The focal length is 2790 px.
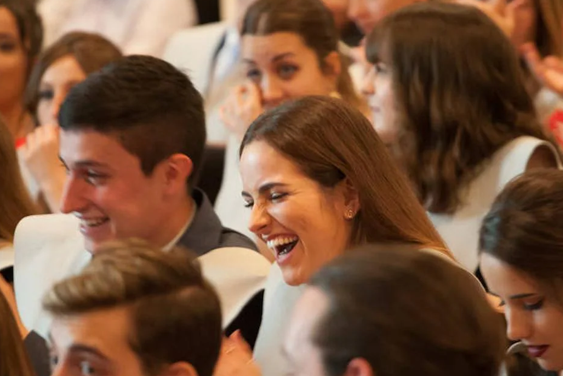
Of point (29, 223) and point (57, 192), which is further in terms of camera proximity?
point (57, 192)

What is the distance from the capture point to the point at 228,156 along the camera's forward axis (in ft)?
26.4

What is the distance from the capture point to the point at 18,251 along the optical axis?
21.2 ft

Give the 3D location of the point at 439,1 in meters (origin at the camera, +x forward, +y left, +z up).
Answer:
(7.34, -0.42, 0.49)

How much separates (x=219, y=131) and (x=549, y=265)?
4.52 m

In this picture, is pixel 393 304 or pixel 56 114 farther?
pixel 56 114

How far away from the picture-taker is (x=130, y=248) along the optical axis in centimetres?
417

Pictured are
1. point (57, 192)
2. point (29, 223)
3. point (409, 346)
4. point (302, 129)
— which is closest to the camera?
point (409, 346)

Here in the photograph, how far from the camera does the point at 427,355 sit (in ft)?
10.7

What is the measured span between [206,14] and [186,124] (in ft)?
16.8

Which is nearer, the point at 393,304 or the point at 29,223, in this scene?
the point at 393,304

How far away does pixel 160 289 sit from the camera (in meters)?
4.04

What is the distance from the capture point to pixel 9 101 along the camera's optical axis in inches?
379

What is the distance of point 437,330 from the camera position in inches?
130

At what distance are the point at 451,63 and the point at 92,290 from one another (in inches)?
111

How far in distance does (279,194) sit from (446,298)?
1.83 metres

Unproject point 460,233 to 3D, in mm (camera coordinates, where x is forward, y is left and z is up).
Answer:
(6664, -428, -108)

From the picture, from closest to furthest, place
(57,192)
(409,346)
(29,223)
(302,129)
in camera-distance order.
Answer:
(409,346), (302,129), (29,223), (57,192)

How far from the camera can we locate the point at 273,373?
5656 millimetres

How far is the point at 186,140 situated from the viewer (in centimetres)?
604

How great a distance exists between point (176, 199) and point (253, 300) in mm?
278

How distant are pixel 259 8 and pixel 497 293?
3084mm

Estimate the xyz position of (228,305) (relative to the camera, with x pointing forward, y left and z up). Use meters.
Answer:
(5.88, 0.11, -0.25)
